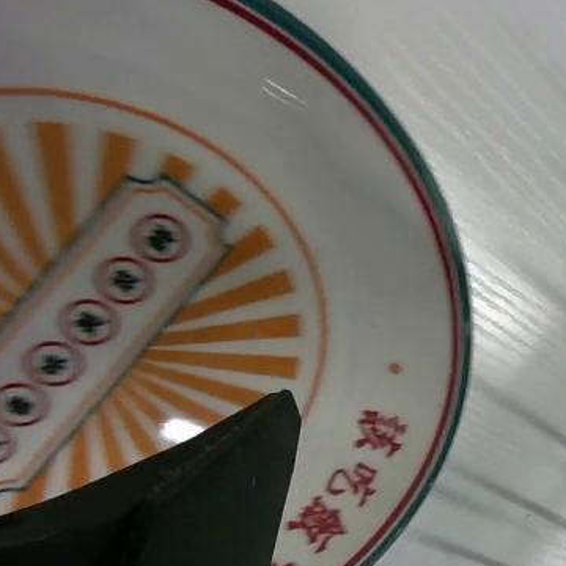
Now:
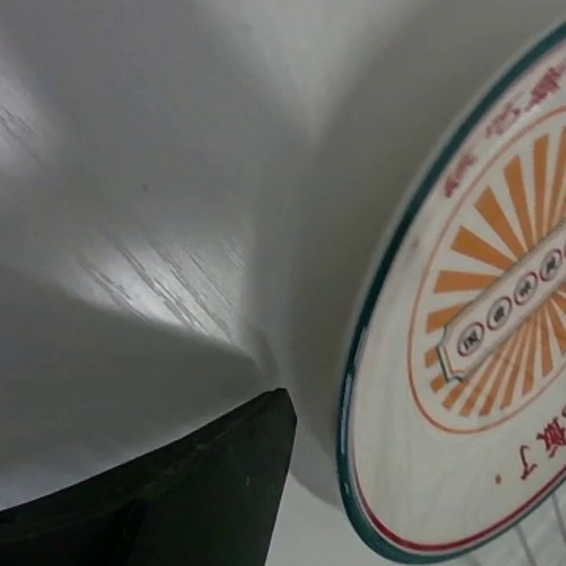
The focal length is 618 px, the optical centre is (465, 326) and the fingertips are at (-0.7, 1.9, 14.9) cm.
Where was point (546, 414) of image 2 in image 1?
[298, 495]
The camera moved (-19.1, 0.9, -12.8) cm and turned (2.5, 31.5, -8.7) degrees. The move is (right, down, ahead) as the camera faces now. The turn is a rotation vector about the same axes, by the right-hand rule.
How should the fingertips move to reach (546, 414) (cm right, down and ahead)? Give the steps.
In image 1: (298, 495)
Lens distortion: small
Corrected for the turn = (298, 495) rotated by (-2.5, -31.5, 8.7) degrees = (-240, 531)
Disparity in x = -240 − 546 = -786 px
Pixels from centre = -240 − 465 = -705 px
Depth = (focal length × move right − pixels from centre × move ahead) / disparity = (618 × (-19.1) − (-705) × (-12.8)) / (-786) = (-11803.8 − 9024) / (-786) = -20827.8 / (-786) = 26.5 cm
Right of the camera = (x − centre x) × depth / focal length = (546 − 465) × 26.5 / 618 = 3.5 cm
Down from the camera = (y − centre y) × depth / focal length = (414 − 326) × 26.5 / 618 = 3.8 cm
Offset = (right, down, depth) − fingertips = (3.5, 3.8, 26.5) − (-0.7, 1.9, 14.9) = (4.2, 1.9, 11.6) cm
Would the fingertips close on that exact spot? no
